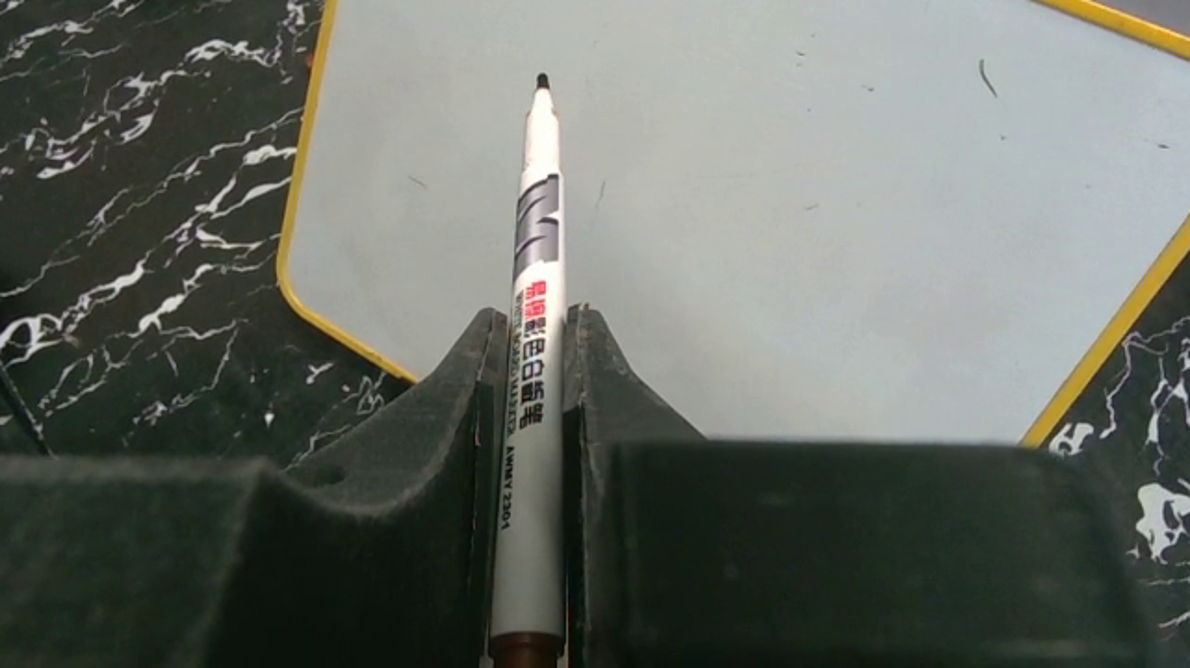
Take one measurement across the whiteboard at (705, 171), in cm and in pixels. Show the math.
Real size ≈ 34.4 cm
Edge pixels: (324, 32), (1125, 324)
Size in the image = sqrt((1125 - 324)^2 + (324 - 32)^2) = 853 px
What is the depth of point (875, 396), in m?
0.317
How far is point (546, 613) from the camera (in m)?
0.101
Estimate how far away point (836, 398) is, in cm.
32.4
